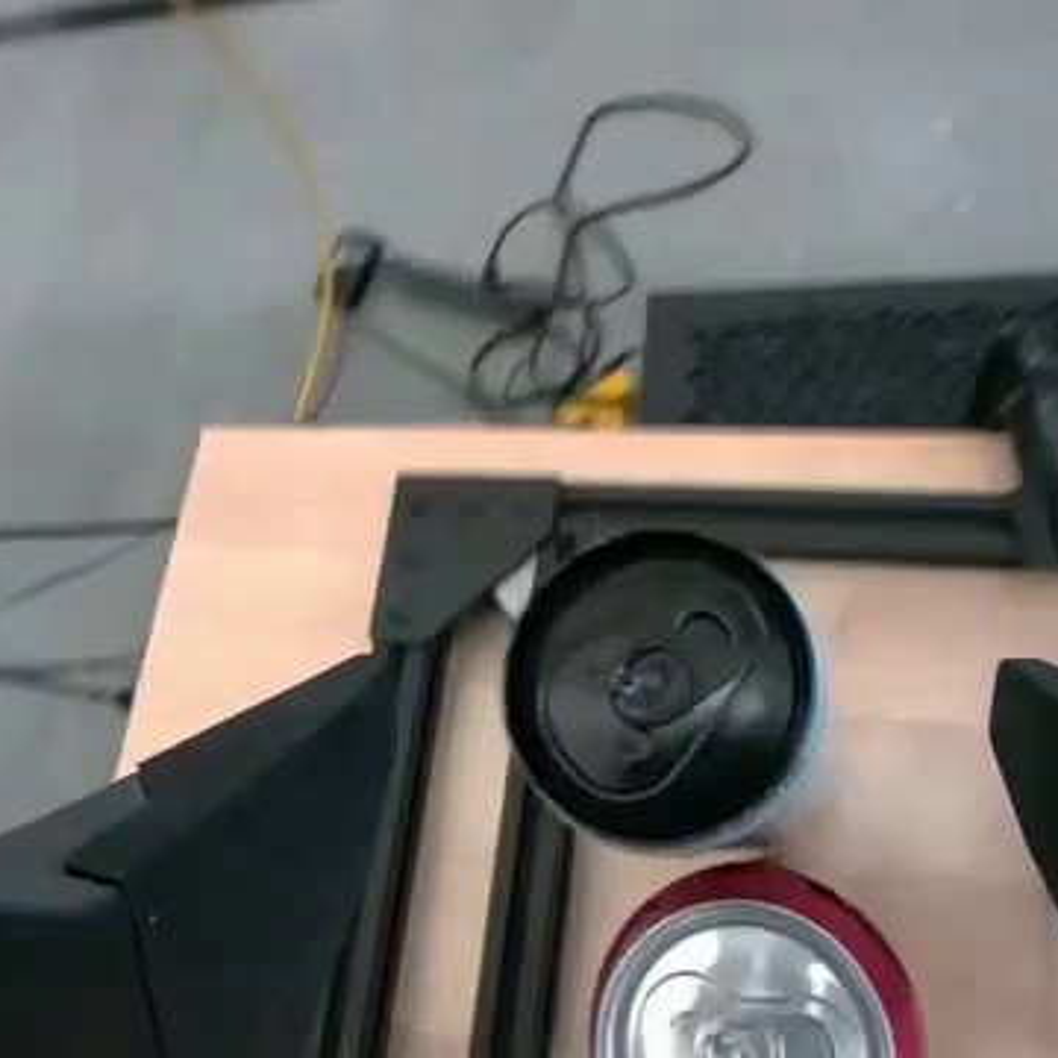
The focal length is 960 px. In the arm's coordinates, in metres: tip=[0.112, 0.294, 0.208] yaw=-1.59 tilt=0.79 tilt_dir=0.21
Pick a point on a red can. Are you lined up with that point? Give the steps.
Red can: pixel (753, 971)
Going straight down, the gripper lands at: (742, 779)
Offset right in the picture ~ -0.002 m
Offset up in the picture ~ -0.030 m
Picture right, in the arm's axes = (cos(yaw), sin(yaw)) = (cos(-1.59), sin(-1.59)) = (-0.019, -1.000)
Picture up, in the arm's axes = (-sin(yaw), cos(yaw)) = (1.000, -0.019)
Move = offset right * picture right + offset up * picture up = -0.002 * (-0.019, -1.000) + (-0.030) * (1.000, -0.019) = (-0.030, 0.003) m
Target = tip + move = (0.112, 0.294) + (-0.030, 0.003) = (0.082, 0.297) m
Distance to move = sqrt((-0.030)**2 + 0.003**2) = 0.030 m
Lined up (within 0.02 m)? 0.030 >= 0.02, so no
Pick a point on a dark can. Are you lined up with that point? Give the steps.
Dark can: pixel (659, 683)
Going straight down, the gripper lands at: (742, 779)
Offset right in the picture ~ -0.012 m
Offset up in the picture ~ 0.016 m
Picture right, in the arm's axes = (cos(yaw), sin(yaw)) = (cos(-1.59), sin(-1.59)) = (-0.019, -1.000)
Picture up, in the arm's axes = (-sin(yaw), cos(yaw)) = (1.000, -0.019)
Move = offset right * picture right + offset up * picture up = -0.012 * (-0.019, -1.000) + 0.016 * (1.000, -0.019) = (0.016, 0.012) m
Target = tip + move = (0.112, 0.294) + (0.016, 0.012) = (0.128, 0.306) m
Distance to move = sqrt(0.016**2 + 0.012**2) = 0.02000 m
Lined up (within 0.02 m)? 0.02000 >= 0.02, so no
